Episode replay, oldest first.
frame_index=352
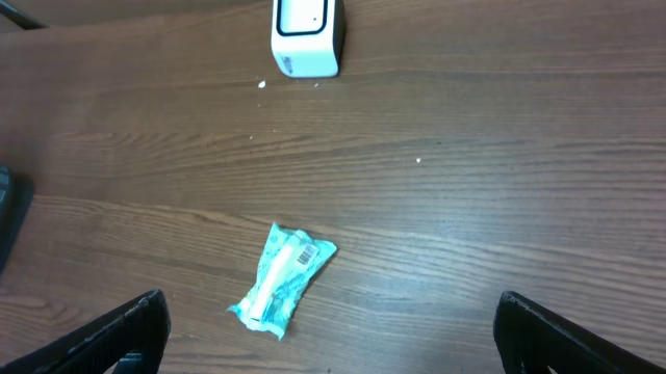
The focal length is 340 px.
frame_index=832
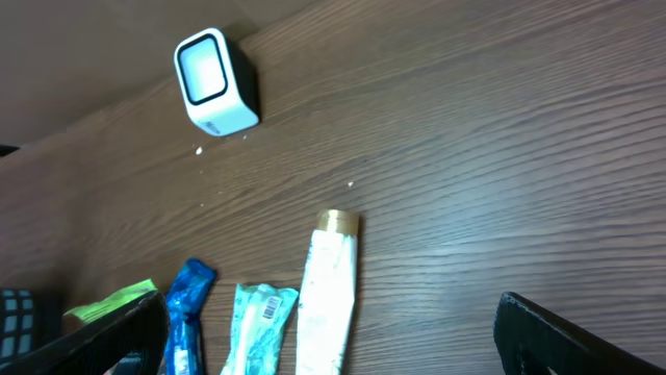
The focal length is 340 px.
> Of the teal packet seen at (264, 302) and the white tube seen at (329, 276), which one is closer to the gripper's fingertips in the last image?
the white tube
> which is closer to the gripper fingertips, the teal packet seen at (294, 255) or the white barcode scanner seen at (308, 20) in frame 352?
the teal packet
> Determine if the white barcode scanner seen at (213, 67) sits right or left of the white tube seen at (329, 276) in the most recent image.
left
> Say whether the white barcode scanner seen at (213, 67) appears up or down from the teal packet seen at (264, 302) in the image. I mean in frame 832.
up
